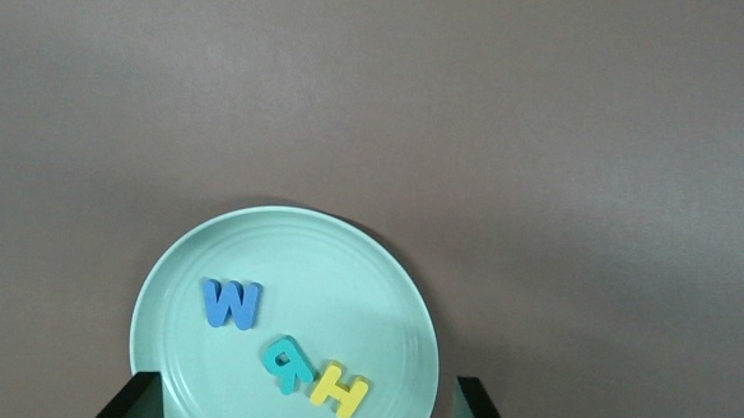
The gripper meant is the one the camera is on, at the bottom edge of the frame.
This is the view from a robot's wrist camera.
Right now, the mint green plate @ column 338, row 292 is 6.3 inches from the gripper tips.
